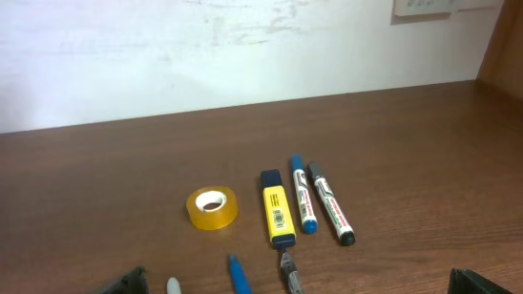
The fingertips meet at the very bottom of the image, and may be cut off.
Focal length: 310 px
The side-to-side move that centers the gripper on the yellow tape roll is 0.098 metres to the left.
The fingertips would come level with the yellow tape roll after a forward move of 0.206 metres.
